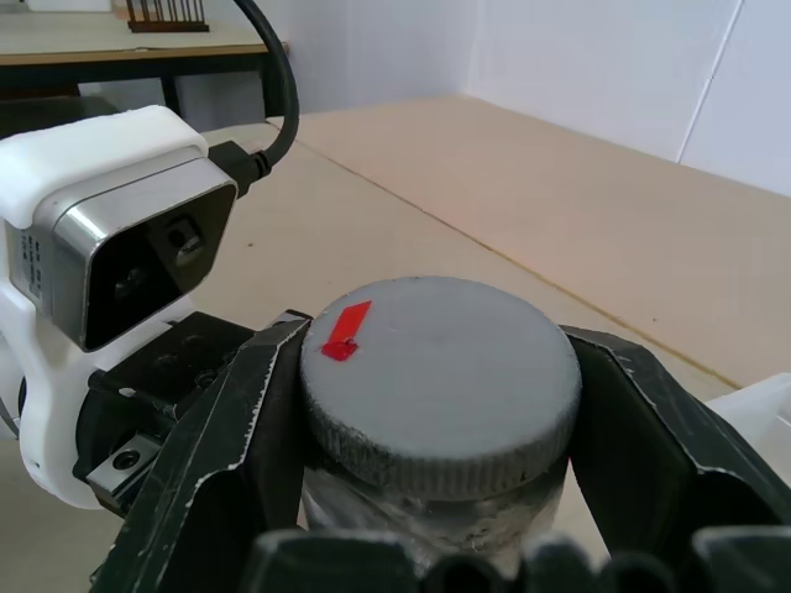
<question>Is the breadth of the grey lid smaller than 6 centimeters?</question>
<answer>Yep.</answer>
